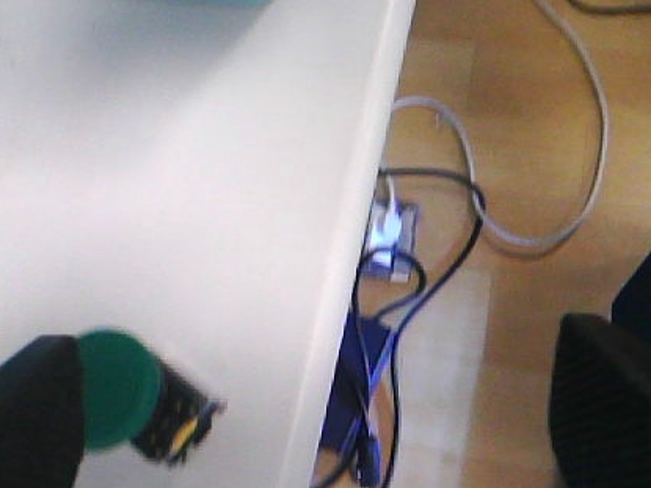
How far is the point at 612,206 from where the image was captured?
41.82 inches

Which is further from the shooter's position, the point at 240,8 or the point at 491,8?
the point at 491,8

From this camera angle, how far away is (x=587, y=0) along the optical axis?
3.759ft

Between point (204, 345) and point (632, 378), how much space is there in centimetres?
24.8

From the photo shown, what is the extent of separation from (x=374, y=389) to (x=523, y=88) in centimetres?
49.4

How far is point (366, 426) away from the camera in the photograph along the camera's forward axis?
3.293 ft

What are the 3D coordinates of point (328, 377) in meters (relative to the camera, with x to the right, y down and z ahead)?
(0.001, 0.053, 0.314)

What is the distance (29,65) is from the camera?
14.96 inches

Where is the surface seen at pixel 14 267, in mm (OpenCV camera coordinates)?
(-138, 10, 348)

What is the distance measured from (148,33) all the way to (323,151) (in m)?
0.112

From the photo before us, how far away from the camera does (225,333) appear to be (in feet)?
1.055

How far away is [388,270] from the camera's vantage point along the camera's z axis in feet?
3.568

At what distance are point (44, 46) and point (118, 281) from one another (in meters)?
0.134

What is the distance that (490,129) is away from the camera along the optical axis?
1.130 metres

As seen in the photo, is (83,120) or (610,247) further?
(610,247)

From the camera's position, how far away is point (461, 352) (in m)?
1.049

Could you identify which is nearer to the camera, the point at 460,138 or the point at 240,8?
the point at 240,8

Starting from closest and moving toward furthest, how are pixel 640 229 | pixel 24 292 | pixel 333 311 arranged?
pixel 333 311 → pixel 24 292 → pixel 640 229

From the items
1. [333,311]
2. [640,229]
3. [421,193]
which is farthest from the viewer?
[421,193]

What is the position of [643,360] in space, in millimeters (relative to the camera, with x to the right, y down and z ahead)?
(38, 14, 93)

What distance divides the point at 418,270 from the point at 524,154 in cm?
23.2

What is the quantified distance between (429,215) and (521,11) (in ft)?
1.186

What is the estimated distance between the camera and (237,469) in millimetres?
304
